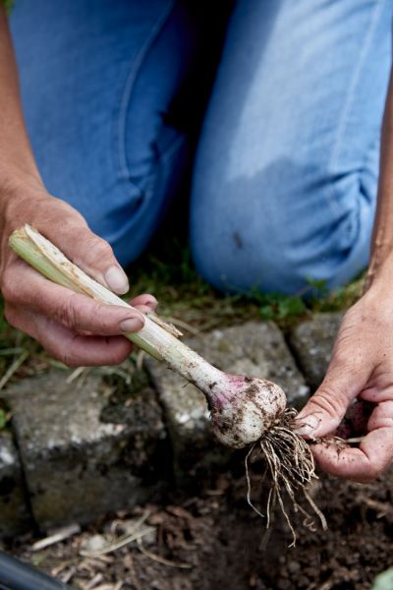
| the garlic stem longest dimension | 20.8 cm |
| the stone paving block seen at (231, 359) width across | 12.0 cm |
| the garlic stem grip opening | 1.6 cm |
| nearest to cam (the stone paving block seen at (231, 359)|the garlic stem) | The garlic stem |
